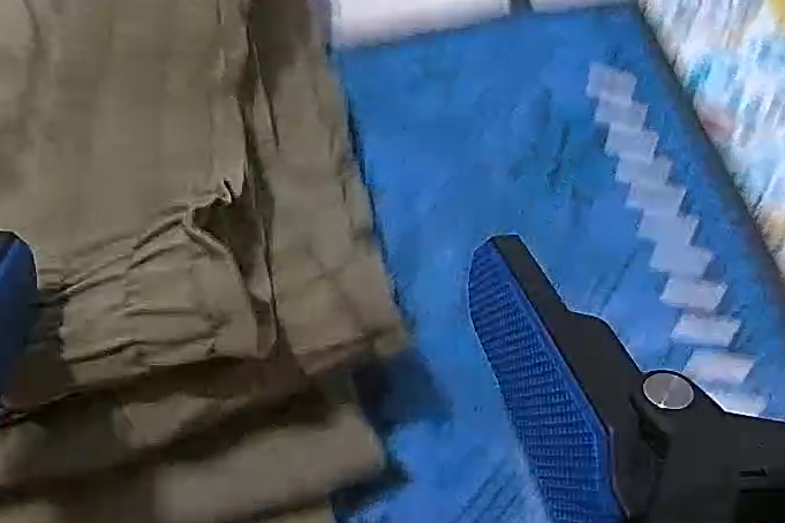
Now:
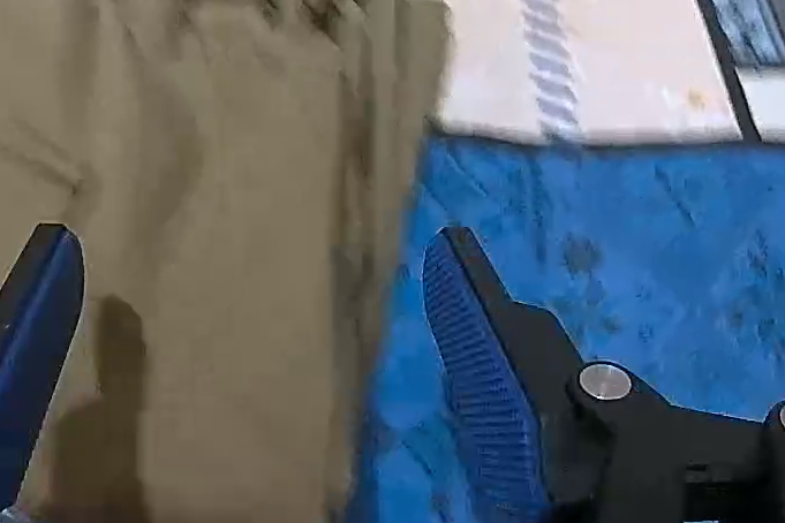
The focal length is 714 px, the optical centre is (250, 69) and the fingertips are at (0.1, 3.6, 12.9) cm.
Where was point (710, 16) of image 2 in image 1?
out of view
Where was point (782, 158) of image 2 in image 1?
[567, 22]
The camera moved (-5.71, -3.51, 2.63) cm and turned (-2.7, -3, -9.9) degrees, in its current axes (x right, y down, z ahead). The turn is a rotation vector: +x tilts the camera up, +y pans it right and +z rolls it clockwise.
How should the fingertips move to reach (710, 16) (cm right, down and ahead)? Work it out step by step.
Match in image 1: out of view, so can't triangulate
Depth by eye ≈ 22.4 cm
Right of the camera ≈ 17.0 cm
Down from the camera ≈ -1.9 cm
From the fingertips = (right, down, depth) - fingertips = (17.0, -1.9, 22.4) - (0.1, 3.6, 12.9) = (16.9, -5.5, 9.5) cm
Between the fingers? no
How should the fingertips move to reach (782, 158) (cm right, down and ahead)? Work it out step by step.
Match in image 1: (567, 22)
Lens distortion: too large to triangulate
Depth by eye ≈ 18.0 cm
Right of the camera ≈ 17.0 cm
Down from the camera ≈ 2.9 cm
From the fingertips = (right, down, depth) - fingertips = (17.0, 2.9, 18.0) - (0.1, 3.6, 12.9) = (16.9, -0.7, 5.1) cm
Between the fingers? no
